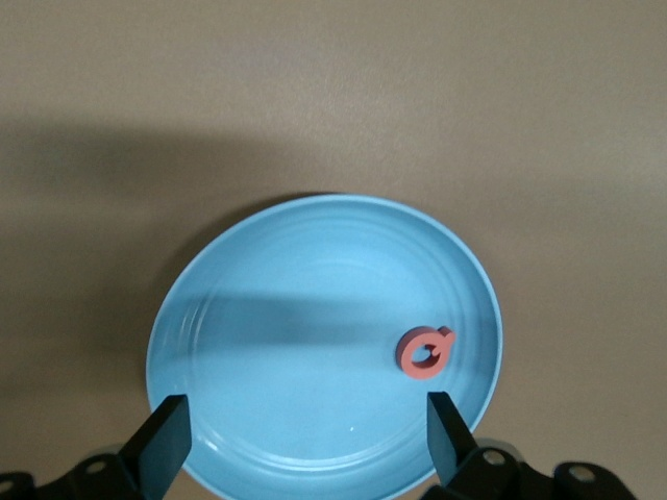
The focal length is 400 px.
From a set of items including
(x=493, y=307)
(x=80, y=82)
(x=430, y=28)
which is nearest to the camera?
(x=80, y=82)

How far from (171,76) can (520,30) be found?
0.184m

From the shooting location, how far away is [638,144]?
0.811 ft

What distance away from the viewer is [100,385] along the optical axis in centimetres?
22.5

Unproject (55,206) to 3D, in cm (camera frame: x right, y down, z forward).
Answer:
(-13.8, -2.2, 19.7)

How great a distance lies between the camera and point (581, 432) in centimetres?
30.2

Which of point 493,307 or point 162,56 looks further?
point 493,307

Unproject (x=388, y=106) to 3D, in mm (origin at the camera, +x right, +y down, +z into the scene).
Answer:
(28, -77, 214)

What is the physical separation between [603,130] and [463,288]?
0.421ft

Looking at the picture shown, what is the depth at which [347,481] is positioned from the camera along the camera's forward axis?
0.840ft

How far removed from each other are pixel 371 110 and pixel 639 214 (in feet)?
0.630

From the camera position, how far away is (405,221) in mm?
214

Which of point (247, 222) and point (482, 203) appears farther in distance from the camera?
point (482, 203)

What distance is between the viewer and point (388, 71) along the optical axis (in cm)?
21.0

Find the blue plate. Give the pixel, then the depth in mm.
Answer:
[262,313], 225 mm

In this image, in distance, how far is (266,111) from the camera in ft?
0.669

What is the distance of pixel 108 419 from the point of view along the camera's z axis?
231 mm

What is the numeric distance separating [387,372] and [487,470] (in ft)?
0.506
